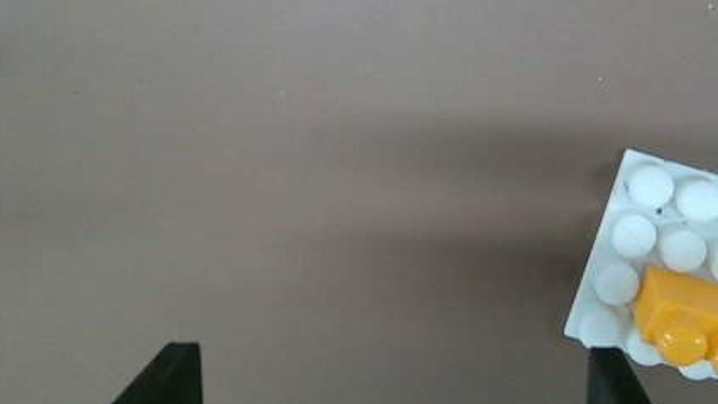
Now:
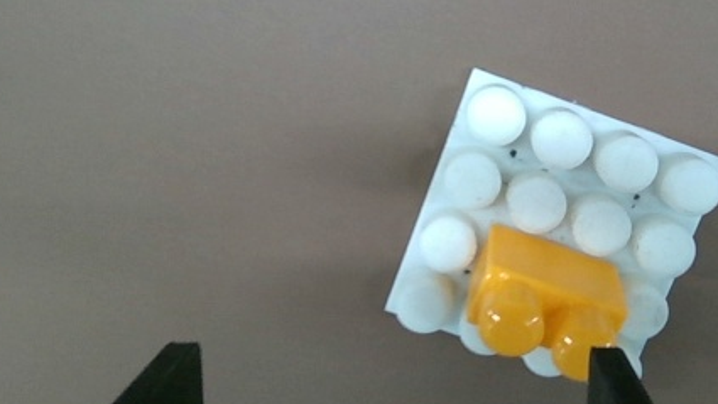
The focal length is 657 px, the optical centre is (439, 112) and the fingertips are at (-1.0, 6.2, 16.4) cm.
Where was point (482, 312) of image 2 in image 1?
[658, 335]
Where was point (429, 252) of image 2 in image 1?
[603, 290]
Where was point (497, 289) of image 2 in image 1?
[666, 318]
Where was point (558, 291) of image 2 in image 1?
[710, 317]
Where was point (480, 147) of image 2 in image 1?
[636, 209]
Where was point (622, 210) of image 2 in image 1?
out of view
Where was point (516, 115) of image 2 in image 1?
[666, 185]
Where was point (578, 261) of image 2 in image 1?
[717, 291]
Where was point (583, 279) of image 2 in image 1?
out of view
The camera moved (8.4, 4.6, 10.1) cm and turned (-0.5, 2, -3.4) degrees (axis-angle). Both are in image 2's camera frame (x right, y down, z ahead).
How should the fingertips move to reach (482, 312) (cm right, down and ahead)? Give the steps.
Same point in image 1: (658, 335)
Lens distortion: small
Without the rotation = (658, 335) rotated by (0.5, -2, 3.4) degrees = (619, 338)
Parallax in x = 619 − 482 = 137 px
Pixels from centre = 619 − 439 = 180 px
Depth = (focal length × move right − pixels from centre × move ahead) ÷ parallax = (657 × 8.4 − 180 × 10.1) ÷ 137 = (5518.8 − 1818) ÷ 137 = 3700.8 ÷ 137 = 27.0 cm
Right of the camera = (x − centre x) × depth ÷ focal length = (482 − 439) × 27.0 ÷ 657 = 1.8 cm
Down from the camera = (y − centre y) × depth ÷ focal length = (312 − 112) × 27.0 ÷ 657 = 8.2 cm
From the fingertips = (right, down, depth) − fingertips = (1.8, 8.2, 27.0) − (-1.0, 6.2, 16.4) = (2.8, 2.0, 10.6) cm
Would the fingertips close on that exact spot? no
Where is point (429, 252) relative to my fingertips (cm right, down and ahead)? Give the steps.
Same point in image 1: (603, 290)
Lens distortion: small
Without the rotation = (603, 290) rotated by (0.5, -2, 3.4) degrees = (568, 291)
Parallax in x = 568 − 429 = 139 px
Pixels from centre = 568 − 439 = 129 px
Depth = (focal length × move right − pixels from centre × move ahead) ÷ parallax = (657 × 8.4 − 129 × 10.1) ÷ 139 = (5518.8 − 1302.9) ÷ 139 = 4215.9 ÷ 139 = 30.3 cm
Right of the camera = (x − centre x) × depth ÷ focal length = (429 − 439) × 30.3 ÷ 657 = -0.5 cm
Down from the camera = (y − centre y) × depth ÷ focal length = (252 − 112) × 30.3 ÷ 657 = 6.5 cm
From the fingertips = (right, down, depth) − fingertips = (-0.5, 6.5, 30.3) − (-1.0, 6.2, 16.4) = (0.5, 0.3, 13.9) cm
Would the fingertips close on that exact spot? no
